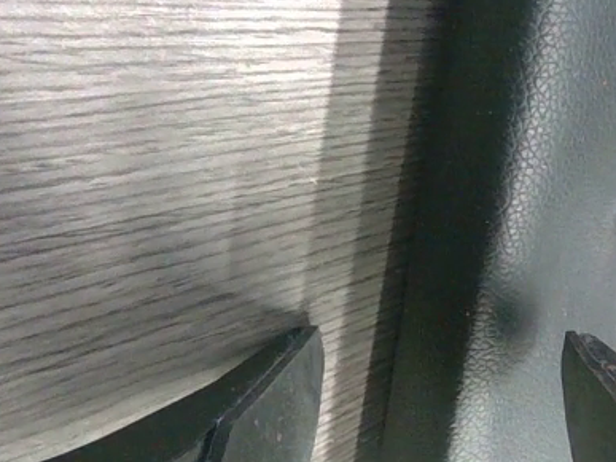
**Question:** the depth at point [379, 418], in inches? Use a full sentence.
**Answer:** The distance from the camera to point [379, 418] comes out to 7.5 inches.

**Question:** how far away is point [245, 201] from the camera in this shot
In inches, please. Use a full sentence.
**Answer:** The camera is separated from point [245, 201] by 5.0 inches.

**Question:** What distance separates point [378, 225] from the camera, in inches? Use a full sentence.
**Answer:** The depth of point [378, 225] is 6.0 inches.

